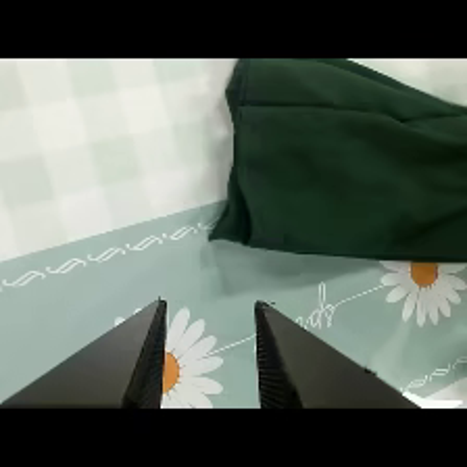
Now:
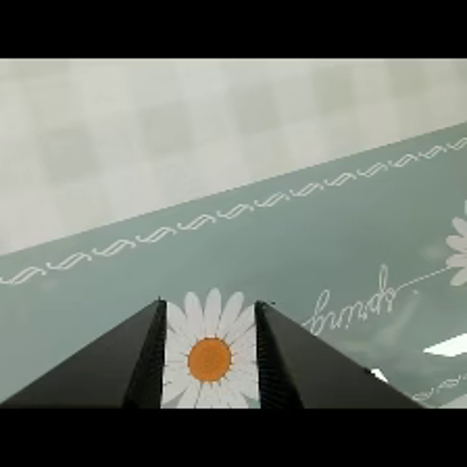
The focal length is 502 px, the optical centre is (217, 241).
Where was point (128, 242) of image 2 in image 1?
[80, 261]
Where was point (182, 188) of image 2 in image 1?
[130, 212]
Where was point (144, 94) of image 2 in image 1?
[95, 129]
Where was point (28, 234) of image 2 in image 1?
out of view
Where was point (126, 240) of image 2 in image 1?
[78, 259]
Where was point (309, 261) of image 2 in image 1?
[252, 279]
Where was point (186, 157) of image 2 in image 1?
[134, 184]
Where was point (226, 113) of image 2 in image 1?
[170, 146]
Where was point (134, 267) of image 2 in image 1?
[85, 285]
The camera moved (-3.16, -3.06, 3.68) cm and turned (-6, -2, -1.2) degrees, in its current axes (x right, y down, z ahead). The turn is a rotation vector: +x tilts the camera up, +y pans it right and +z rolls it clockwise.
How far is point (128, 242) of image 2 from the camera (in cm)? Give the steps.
Same point in image 1: (80, 261)
Lens distortion: small
Corrected for the turn = (80, 261) rotated by (6, 2, 1.2) degrees = (99, 206)
Disparity in y = 206 - 242 = -36 px
Pixels from centre = 206 - 241 = -35 px
Depth = (focal length * move down - pixels from centre * move ahead) / disparity = (502 * (-3.06) - (-35) * 3.68) / (-36) = (-1536.12 - (-128.8)) / (-36) = -1407.32 / (-36) = 39.1 cm
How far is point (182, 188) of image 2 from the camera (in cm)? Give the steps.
Same point in image 1: (130, 212)
Lens distortion: small
Corrected for the turn = (130, 212) rotated by (6, 2, 1.2) degrees = (148, 157)
Disparity in x = 148 - 182 = -34 px
Pixels from centre = 148 - 217 = -69 px
Depth = (focal length * move right - pixels from centre * move ahead) / disparity = (502 * (-3.16) - (-69) * 3.68) / (-34) = (-1586.32 - (-253.92)) / (-34) = -1332.4 / (-34) = 39.2 cm
